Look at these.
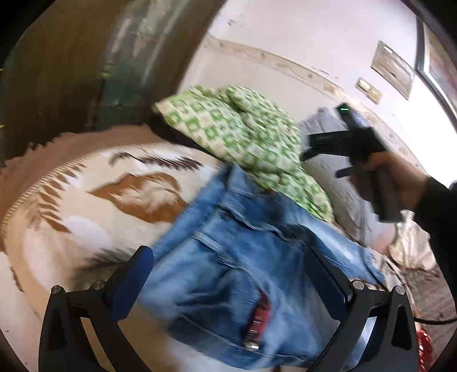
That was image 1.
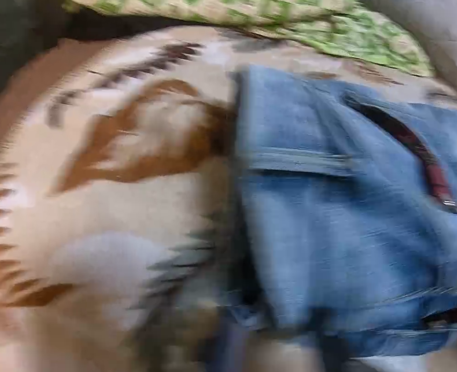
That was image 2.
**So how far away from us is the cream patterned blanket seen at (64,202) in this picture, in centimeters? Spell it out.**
seventeen centimetres

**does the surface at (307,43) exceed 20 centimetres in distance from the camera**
yes

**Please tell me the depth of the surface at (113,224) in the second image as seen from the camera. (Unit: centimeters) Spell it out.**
sixteen centimetres

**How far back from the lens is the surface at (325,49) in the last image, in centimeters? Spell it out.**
thirty-nine centimetres

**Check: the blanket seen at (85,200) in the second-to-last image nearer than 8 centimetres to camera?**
no

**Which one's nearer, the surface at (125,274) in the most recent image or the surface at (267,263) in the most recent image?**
the surface at (267,263) in the most recent image

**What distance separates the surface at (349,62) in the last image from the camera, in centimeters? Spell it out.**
thirty-nine centimetres

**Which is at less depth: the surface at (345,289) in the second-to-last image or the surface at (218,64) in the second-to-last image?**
the surface at (345,289) in the second-to-last image

